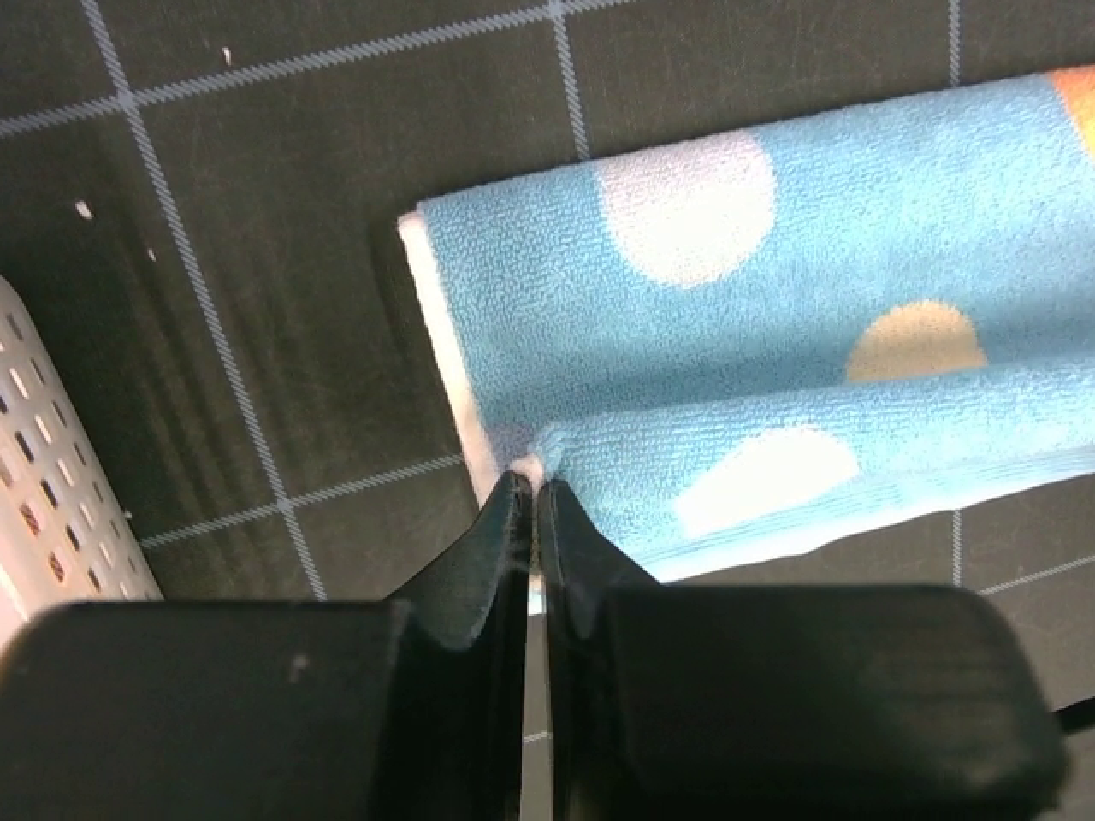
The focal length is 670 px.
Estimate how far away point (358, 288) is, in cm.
17.7
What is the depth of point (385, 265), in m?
0.177
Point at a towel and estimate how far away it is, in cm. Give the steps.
Position in the image: (796, 334)
Opposite edges: (743, 131), (825, 542)
Size in pixels = √((825 - 743)² + (542 - 131)²) = 419 px
Actual size ≈ 11.7 cm
Distance = focal length × actual size / size in pixels = 670 × 11.7 / 419 = 18.7 cm
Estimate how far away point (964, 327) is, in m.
0.196
